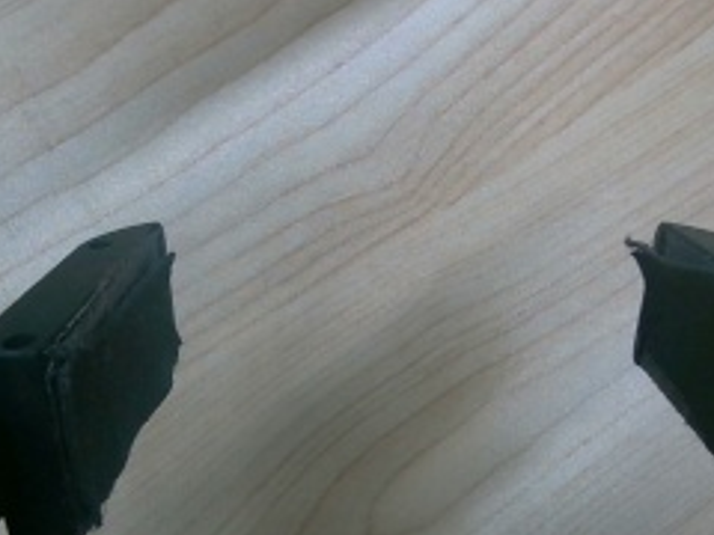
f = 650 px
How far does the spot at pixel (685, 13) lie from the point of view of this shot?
14.8 cm
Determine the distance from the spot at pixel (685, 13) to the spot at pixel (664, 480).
10.4 cm
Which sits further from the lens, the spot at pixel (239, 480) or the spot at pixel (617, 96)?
the spot at pixel (617, 96)
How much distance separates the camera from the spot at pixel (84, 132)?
13.4 cm
